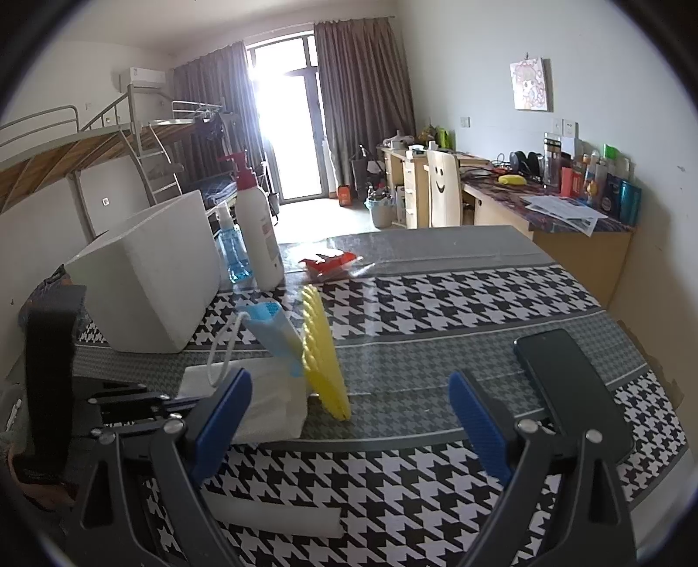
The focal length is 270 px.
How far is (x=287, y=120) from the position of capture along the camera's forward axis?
2.824 m

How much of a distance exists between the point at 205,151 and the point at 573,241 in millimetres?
3815

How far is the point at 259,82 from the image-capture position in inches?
97.12

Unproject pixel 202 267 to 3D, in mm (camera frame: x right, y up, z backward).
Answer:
(-194, 39, -315)

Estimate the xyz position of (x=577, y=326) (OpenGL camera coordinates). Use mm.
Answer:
(249, -33, -211)

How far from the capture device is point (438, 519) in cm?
11.1

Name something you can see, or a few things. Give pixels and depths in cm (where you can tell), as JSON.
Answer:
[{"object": "mask", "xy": [271, 327], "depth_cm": 15.4}, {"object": "pump bottle", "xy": [258, 231], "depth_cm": 29.9}, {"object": "chair", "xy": [443, 188], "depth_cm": 92.4}, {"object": "dark phone", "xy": [572, 384]}, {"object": "bag", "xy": [266, 406], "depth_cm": 15.6}, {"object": "small blue bottle", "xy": [234, 253], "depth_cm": 35.5}]

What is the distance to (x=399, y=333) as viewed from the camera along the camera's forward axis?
0.819 feet

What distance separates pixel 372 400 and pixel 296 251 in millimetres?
307

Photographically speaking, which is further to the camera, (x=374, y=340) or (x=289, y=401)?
(x=374, y=340)

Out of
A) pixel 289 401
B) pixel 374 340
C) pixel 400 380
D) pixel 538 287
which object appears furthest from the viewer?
pixel 538 287

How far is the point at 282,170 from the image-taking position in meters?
3.208

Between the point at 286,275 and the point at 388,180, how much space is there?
2.437 meters

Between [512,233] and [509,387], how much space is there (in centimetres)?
34.7

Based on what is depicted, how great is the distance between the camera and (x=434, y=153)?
90.1 centimetres

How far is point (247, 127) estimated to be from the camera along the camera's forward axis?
265.0cm

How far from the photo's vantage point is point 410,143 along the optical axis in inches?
88.09

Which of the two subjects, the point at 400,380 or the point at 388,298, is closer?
the point at 400,380
